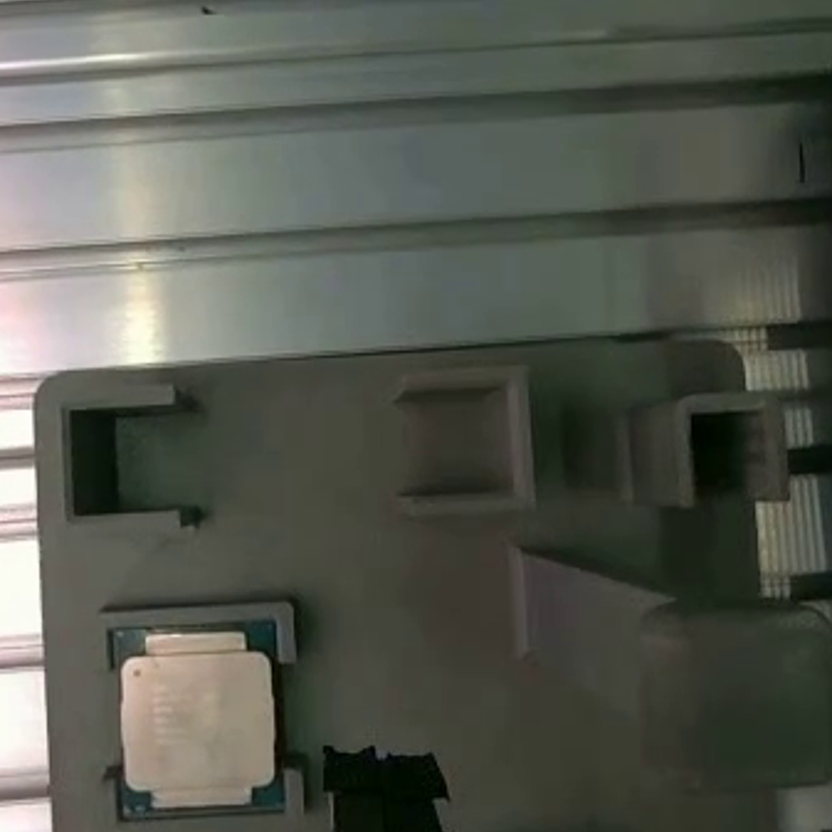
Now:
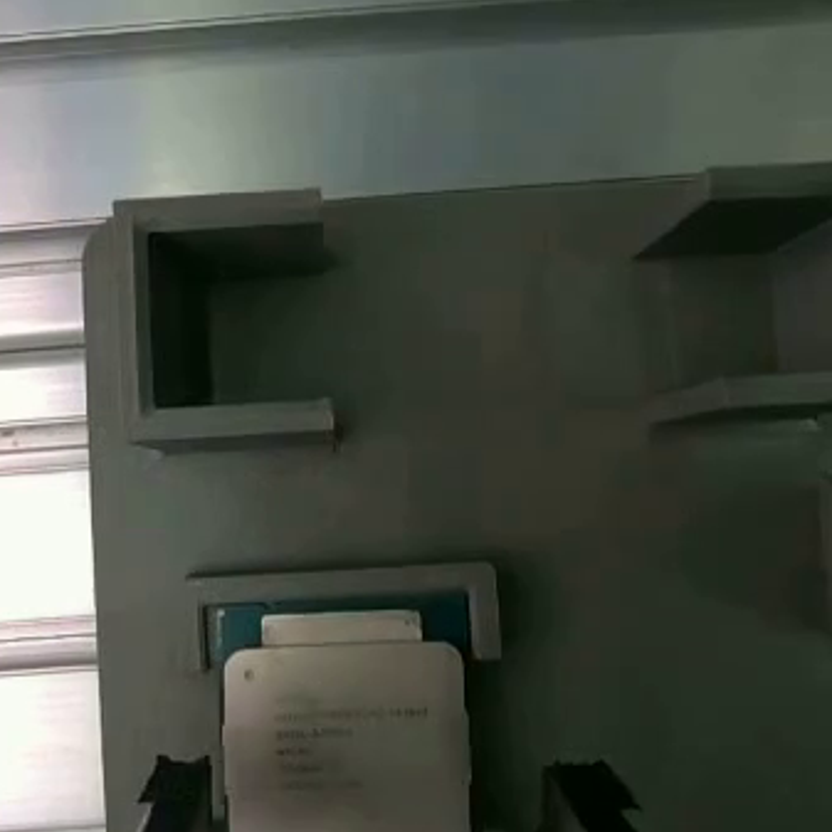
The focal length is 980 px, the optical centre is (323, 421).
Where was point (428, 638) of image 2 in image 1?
[250, 649]
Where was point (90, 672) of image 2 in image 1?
[36, 671]
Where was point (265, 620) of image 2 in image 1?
[148, 638]
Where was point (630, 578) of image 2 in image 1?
[386, 611]
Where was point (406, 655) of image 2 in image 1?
[235, 660]
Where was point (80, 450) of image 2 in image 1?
[32, 524]
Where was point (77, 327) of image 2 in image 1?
[30, 445]
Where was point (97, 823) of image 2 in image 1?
[42, 770]
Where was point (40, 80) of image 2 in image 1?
[5, 278]
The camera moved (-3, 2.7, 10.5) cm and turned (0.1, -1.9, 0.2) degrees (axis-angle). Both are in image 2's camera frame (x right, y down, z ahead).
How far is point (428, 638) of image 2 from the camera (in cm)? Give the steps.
In image 1: (250, 649)
Lens distortion: small
Without the rotation = (250, 649) rotated by (-0.1, 1.9, -0.2) degrees = (283, 651)
Shift in x = 283 - 428 = -145 px
Pixels from centre = 283 - 323 = -40 px
Depth = (focal length * move right - pixels from centre * move ahead) / shift = (980 * (-3) - (-40) * 10.5) / (-145) = (-2940 - (-420)) / (-145) = -2520 / (-145) = 17.4 cm
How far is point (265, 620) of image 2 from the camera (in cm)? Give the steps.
In image 1: (148, 638)
Lens distortion: small
Without the rotation = (148, 638) rotated by (-0.1, 1.9, -0.2) degrees = (182, 639)
Shift in x = 182 - 265 = -83 px
Pixels from centre = 182 - 323 = -141 px
Depth = (focal length * move right - pixels from centre * move ahead) / shift = (980 * (-3) - (-141) * 10.5) / (-83) = (-2940 - (-1480.5)) / (-83) = -1459.5 / (-83) = 17.6 cm
